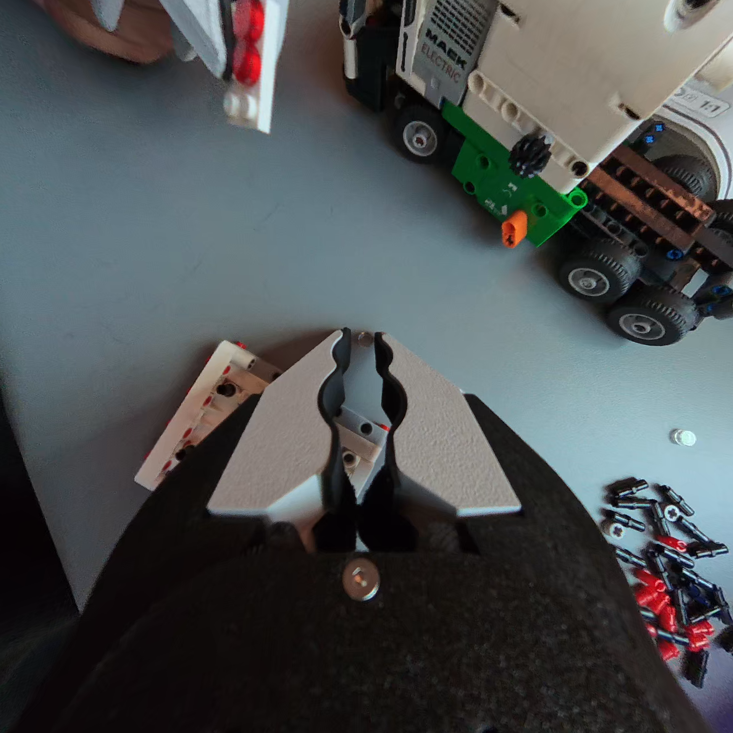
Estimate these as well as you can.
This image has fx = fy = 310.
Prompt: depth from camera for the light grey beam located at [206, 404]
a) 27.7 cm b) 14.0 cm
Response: b

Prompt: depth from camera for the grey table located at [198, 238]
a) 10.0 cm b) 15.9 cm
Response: b

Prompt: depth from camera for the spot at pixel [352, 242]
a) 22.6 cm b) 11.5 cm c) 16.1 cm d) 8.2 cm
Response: c

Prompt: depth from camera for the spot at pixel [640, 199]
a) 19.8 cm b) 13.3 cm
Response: b

